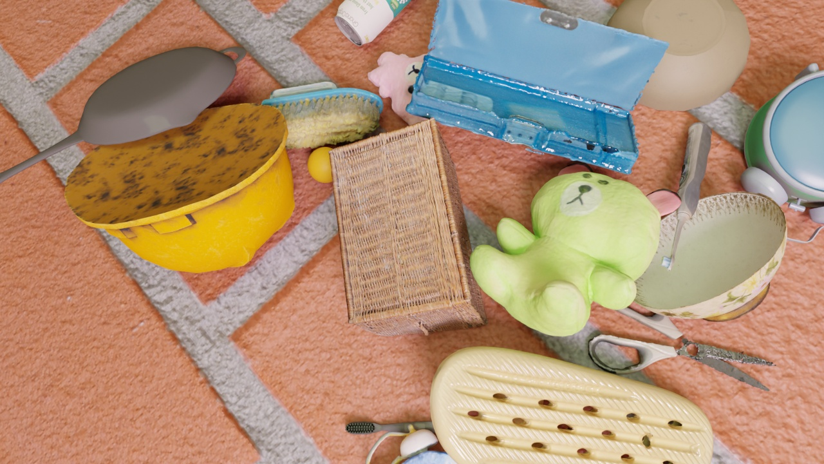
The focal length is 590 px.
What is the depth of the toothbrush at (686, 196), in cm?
56.9
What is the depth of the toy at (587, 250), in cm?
55.2
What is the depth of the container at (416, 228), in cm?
58.7
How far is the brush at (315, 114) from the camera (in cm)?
68.0
